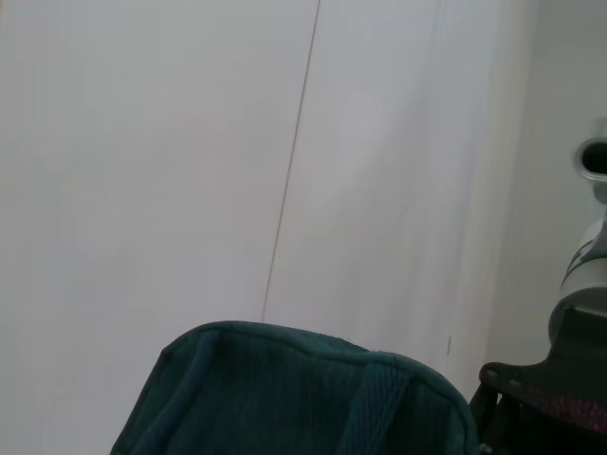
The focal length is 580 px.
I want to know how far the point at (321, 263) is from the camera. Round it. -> 75 centimeters
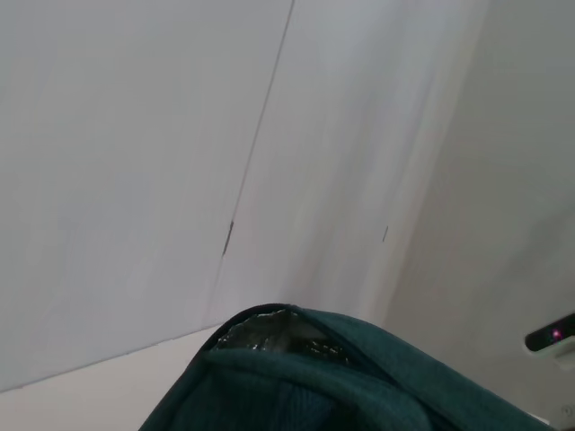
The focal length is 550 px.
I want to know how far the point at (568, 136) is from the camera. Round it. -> 138 centimeters
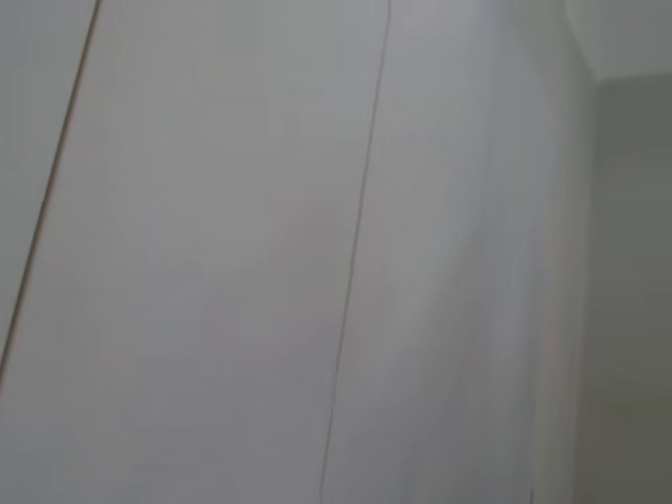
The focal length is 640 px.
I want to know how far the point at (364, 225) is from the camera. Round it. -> 72 centimeters
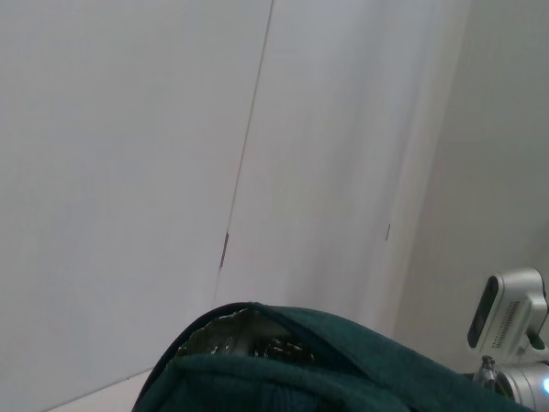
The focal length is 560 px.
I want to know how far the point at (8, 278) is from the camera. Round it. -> 39 centimeters
